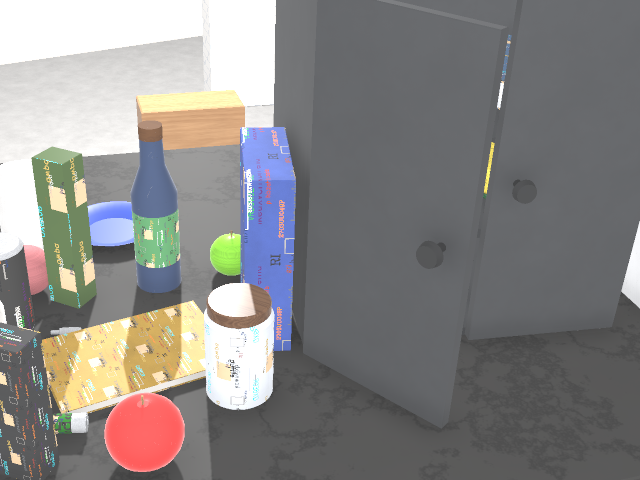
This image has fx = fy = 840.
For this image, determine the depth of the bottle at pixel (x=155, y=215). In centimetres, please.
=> From the viewpoint of this photo, the bottle at pixel (x=155, y=215) is 108.0 cm away.
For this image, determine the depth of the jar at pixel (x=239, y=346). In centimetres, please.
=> From the viewpoint of this photo, the jar at pixel (x=239, y=346) is 89.0 cm away.
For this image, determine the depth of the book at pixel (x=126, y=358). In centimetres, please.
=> From the viewpoint of this photo, the book at pixel (x=126, y=358) is 99.4 cm away.
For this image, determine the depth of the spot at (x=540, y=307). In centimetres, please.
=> From the viewpoint of this photo, the spot at (x=540, y=307) is 106.7 cm away.
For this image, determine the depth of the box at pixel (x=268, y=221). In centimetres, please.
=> From the viewpoint of this photo, the box at pixel (x=268, y=221) is 94.6 cm away.
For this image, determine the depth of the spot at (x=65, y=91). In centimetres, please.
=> From the viewpoint of this photo, the spot at (x=65, y=91) is 376.5 cm away.
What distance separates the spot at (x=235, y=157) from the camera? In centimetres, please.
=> From the lens, the spot at (x=235, y=157) is about 153.4 cm away.
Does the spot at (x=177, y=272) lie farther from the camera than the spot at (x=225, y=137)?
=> Nope.
